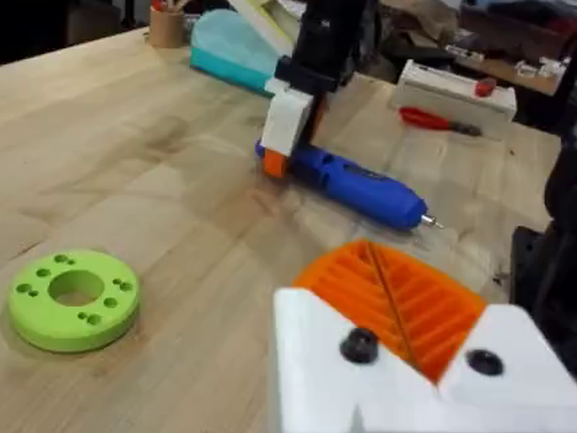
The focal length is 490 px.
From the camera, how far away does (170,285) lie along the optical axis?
387 mm

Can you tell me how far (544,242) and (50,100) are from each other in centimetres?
57.1

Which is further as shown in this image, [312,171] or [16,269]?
[312,171]

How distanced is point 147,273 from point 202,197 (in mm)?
127

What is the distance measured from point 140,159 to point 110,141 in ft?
0.16

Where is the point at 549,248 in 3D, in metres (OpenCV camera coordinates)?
(0.227, 0.028, 0.447)

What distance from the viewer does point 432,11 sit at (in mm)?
1599

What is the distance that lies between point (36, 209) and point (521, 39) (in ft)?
5.02

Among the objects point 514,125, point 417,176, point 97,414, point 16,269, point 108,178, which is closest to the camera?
point 97,414

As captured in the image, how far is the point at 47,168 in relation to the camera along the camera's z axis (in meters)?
0.48

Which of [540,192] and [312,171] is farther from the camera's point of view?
[540,192]

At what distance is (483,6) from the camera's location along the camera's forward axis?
5.367ft

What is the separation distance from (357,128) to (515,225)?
252mm

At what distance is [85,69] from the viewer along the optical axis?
0.69 meters

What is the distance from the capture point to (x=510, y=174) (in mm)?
699

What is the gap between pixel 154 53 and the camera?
2.624 ft

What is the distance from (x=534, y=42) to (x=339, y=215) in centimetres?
131.1

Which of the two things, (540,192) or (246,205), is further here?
(540,192)

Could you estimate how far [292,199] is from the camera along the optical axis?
1.740 feet

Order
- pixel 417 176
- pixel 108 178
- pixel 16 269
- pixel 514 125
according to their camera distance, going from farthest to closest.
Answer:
pixel 514 125
pixel 417 176
pixel 108 178
pixel 16 269

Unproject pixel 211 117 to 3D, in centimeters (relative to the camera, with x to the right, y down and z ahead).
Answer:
(-10.3, -13.2, 65.2)

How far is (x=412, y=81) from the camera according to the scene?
0.81 meters

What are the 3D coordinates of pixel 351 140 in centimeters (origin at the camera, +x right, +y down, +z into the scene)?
(8.6, -10.4, 68.4)
